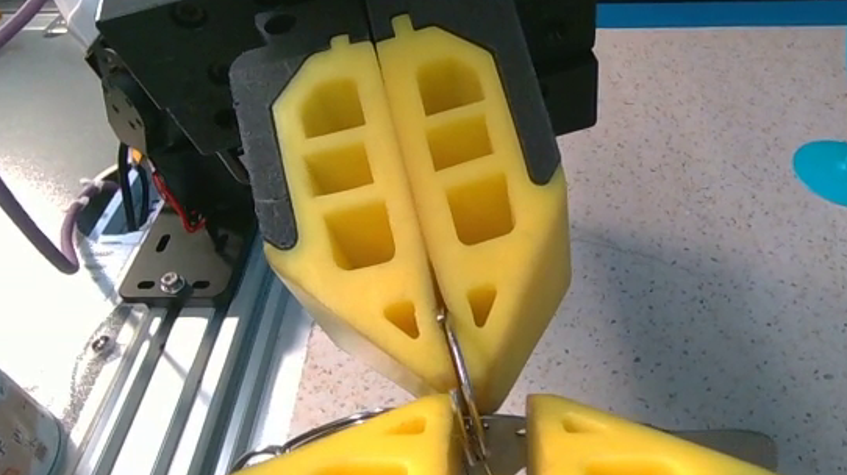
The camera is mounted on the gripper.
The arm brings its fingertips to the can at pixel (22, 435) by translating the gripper 21.7 cm to the left, 15.1 cm down and 13.5 cm forward.
